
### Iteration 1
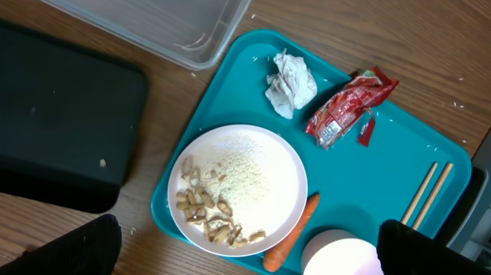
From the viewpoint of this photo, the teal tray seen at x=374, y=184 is 40.3 cm away.

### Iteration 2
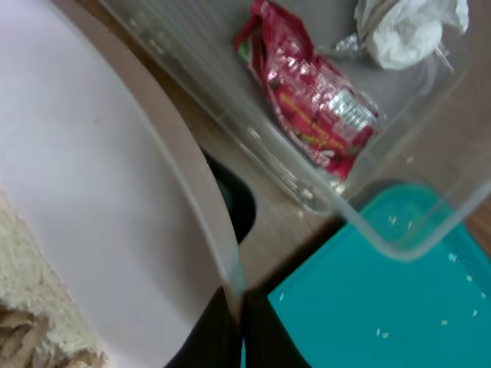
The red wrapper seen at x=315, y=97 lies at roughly 23.9 cm from the camera.
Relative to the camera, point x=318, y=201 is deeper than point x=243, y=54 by 4.6 cm.
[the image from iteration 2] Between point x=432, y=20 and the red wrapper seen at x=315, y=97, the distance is 9.5 cm.
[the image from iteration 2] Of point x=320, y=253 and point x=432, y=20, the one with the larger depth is point x=320, y=253.
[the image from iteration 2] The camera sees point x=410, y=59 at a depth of 24.2 cm.
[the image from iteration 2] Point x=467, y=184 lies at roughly 18.7 cm from the camera.
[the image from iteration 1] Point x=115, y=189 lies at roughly 36.0 cm from the camera.
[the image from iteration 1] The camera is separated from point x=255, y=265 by 39.2 cm.
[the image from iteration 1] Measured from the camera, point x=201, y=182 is 36.3 cm away.
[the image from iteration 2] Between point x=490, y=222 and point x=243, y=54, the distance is 27.3 cm.
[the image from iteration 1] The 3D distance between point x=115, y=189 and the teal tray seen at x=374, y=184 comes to 36.8 cm.
